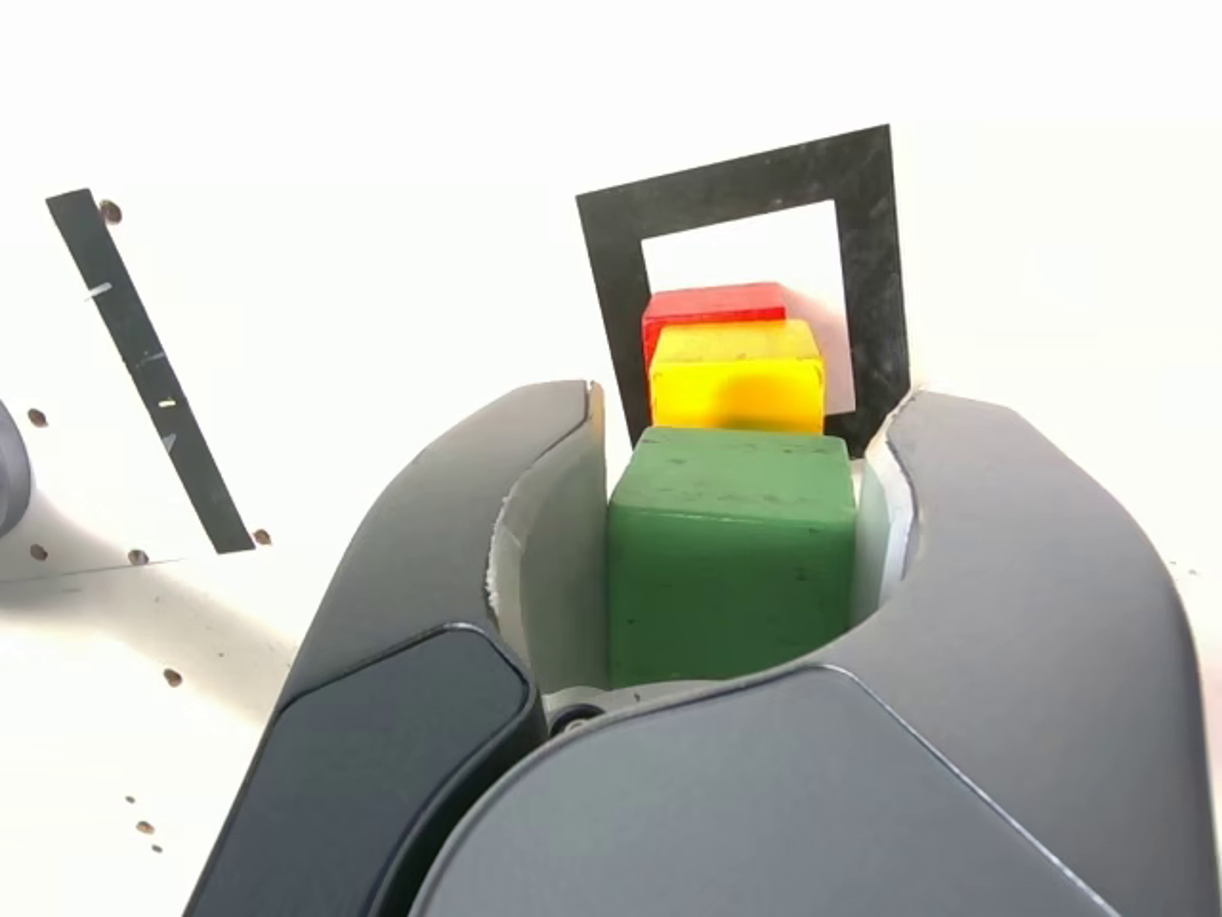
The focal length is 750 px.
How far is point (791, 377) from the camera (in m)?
0.174
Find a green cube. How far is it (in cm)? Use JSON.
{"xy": [732, 549], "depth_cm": 11.2}
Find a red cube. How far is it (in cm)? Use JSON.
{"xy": [711, 302], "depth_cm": 22.3}
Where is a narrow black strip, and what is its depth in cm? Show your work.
Position in the image: (147, 375)
Edge pixels: (67, 194), (241, 549)
Apparent size = sqrt((241 - 67)^2 + (549 - 194)^2) = 395 px
True size ≈ 14.9 cm
Depth = focal length * true size / apparent size = 750 * 14.9 / 395 = 28.3 cm
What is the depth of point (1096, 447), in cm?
24.9
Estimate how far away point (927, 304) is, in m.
0.239
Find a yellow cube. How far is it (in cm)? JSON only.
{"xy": [739, 379], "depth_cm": 17.7}
